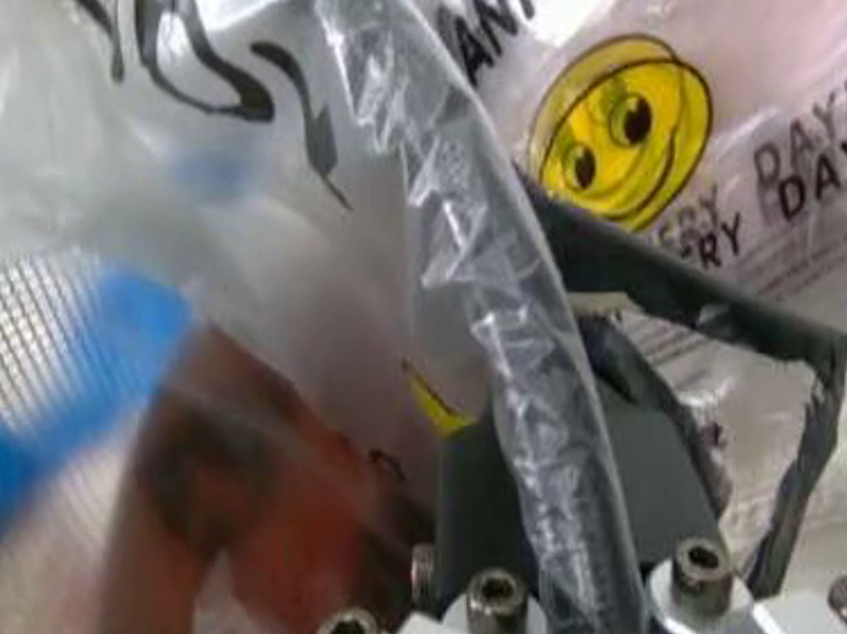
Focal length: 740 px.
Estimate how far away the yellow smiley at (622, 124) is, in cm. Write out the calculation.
Real size ≈ 8.1 cm
Edges: (549, 88), (697, 162)
Size in the image = √((697 - 549)² + (162 - 88)²) = 165 px
Depth = focal length · real size / size in the image = 740 · 8.1 / 165 = 36.3 cm
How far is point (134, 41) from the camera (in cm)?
12.4
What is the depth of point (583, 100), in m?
0.37
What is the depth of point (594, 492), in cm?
9.4
